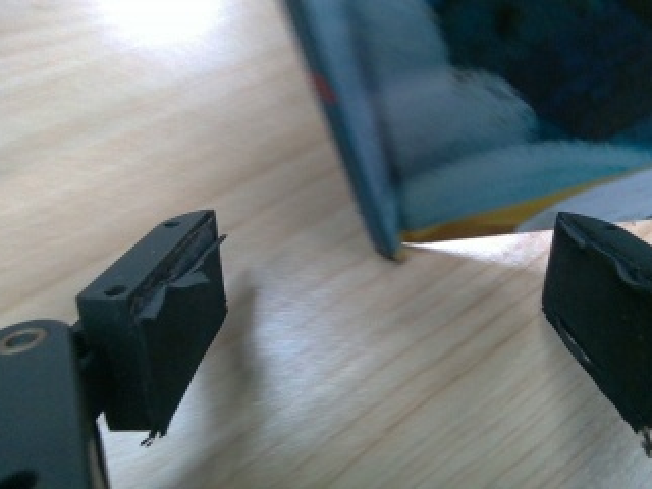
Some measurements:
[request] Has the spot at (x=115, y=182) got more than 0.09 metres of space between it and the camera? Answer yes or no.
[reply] Yes
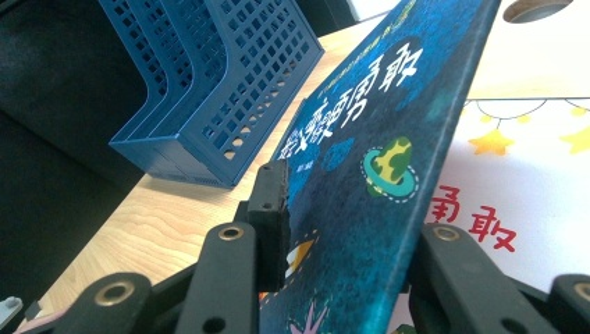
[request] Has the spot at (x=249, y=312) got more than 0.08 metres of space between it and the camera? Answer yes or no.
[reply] No
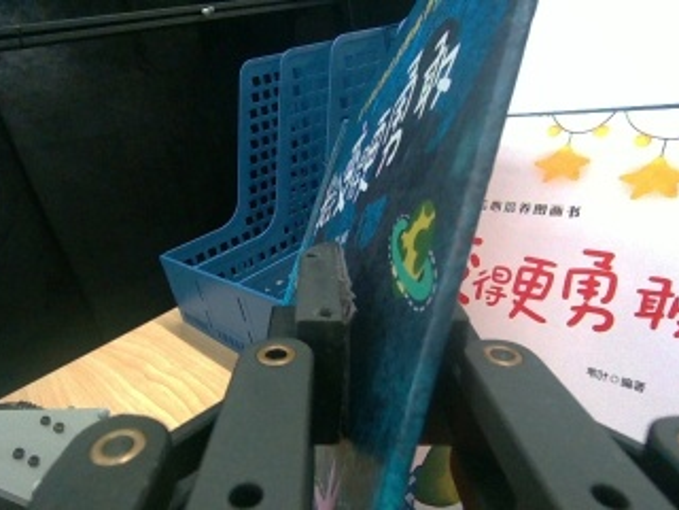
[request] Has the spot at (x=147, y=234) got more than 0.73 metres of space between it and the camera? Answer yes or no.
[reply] Yes
